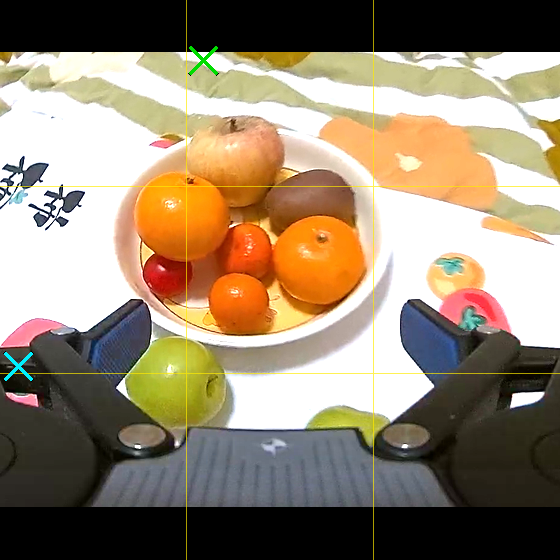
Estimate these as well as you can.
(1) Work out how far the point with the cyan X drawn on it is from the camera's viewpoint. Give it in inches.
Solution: Roughly 3.2 inches.
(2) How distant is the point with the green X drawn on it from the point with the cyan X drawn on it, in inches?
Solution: Around 34.5 inches, point to point.
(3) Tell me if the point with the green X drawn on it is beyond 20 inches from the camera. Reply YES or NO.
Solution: YES.
